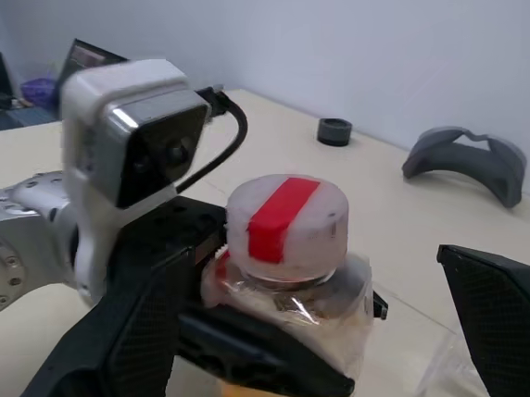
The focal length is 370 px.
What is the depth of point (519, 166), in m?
0.515
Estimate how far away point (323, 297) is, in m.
0.119
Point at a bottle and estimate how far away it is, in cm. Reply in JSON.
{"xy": [287, 272], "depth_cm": 11.3}
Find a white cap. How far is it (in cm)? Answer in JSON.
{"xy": [287, 221], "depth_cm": 11.0}
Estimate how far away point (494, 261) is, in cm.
8.1
